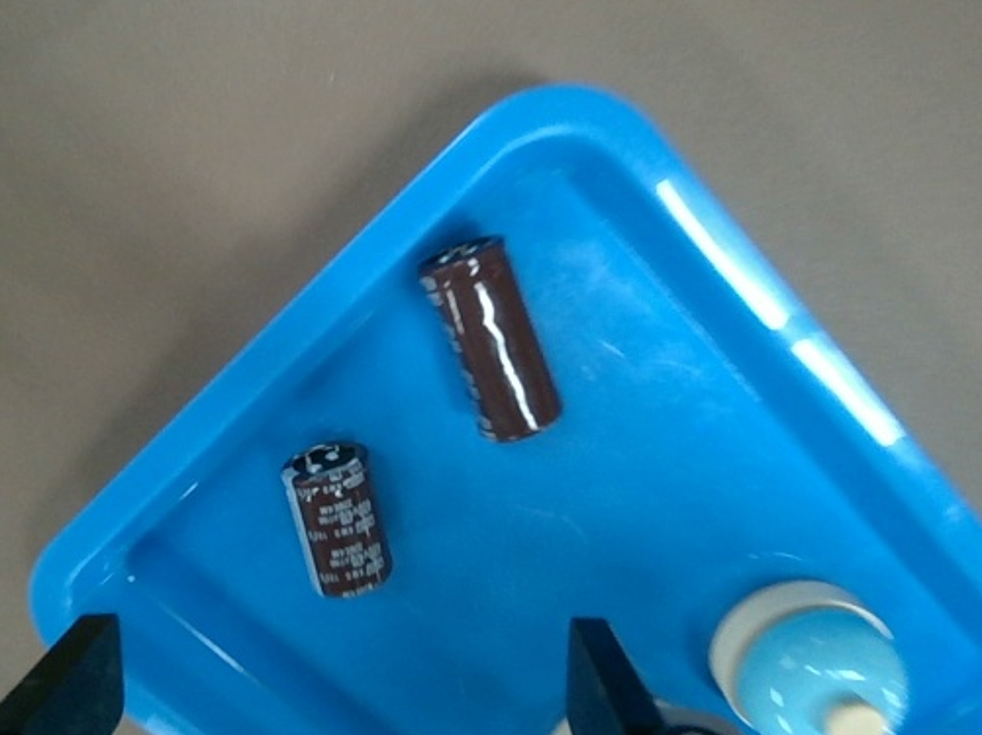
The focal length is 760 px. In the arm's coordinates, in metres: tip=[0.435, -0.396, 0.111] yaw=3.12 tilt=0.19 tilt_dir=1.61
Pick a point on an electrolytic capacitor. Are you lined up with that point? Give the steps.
Electrolytic capacitor: at (467, 279)
Going straight down, the gripper lands at: (357, 488)
Gap right in the picture ≈ 0.036 m
Gap up in the picture ≈ 0.069 m
Picture right, in the arm's axes = (cos(yaw), sin(yaw)) = (cos(3.12), sin(3.12)) = (-1.000, 0.022)
Picture up, in the arm's axes = (-sin(yaw), cos(yaw)) = (-0.022, -1.000)
Move = gap right × picture right + gap up × picture up = 0.036 × (-1.000, 0.022) + 0.069 × (-0.022, -1.000) = (-0.038, -0.068) m
Target = tip + move = (0.435, -0.396) + (-0.038, -0.068) = (0.397, -0.464) m
Distance to move = √((-0.038)² + (-0.068)²) = 0.078 m
Lined up (within 0.02 m)? 0.078 ≥ 0.02, so no
